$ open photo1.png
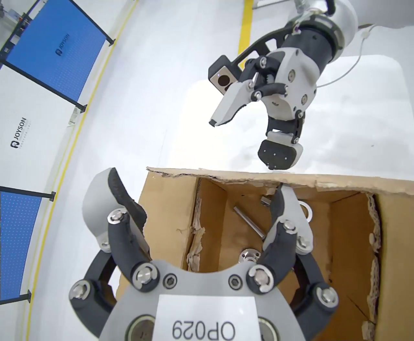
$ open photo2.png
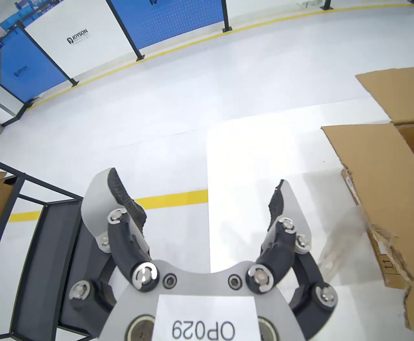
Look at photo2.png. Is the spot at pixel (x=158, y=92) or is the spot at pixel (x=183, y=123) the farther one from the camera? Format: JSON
{"estimate": "spot at pixel (x=158, y=92)"}
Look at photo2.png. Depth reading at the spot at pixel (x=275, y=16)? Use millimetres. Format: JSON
{"estimate_mm": 2023}
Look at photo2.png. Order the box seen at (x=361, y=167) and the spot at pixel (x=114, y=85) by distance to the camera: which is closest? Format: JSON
{"estimate": "box seen at (x=361, y=167)"}
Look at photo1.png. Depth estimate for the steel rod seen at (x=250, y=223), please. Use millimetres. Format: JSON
{"estimate_mm": 343}
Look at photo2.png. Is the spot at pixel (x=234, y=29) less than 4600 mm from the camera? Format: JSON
{"estimate": true}
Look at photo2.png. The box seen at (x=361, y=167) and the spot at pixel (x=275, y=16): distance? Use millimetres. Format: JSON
{"estimate_mm": 3030}
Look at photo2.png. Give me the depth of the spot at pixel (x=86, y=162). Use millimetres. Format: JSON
{"estimate_mm": 1556}
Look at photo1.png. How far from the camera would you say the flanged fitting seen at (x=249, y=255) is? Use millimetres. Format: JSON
{"estimate_mm": 327}
